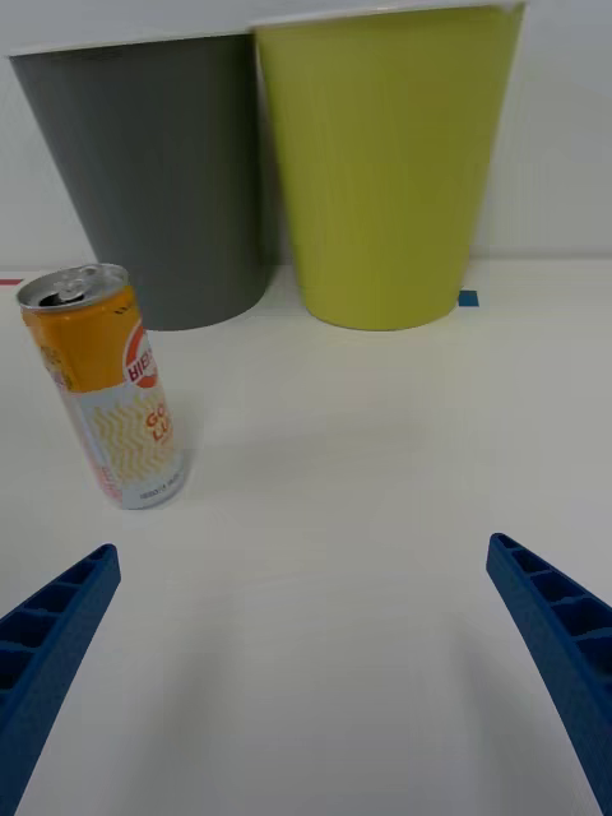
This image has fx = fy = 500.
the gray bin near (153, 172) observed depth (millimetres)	388
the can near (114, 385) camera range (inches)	10
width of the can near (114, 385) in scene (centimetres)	5
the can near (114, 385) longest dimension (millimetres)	137
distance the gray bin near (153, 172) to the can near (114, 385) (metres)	0.23
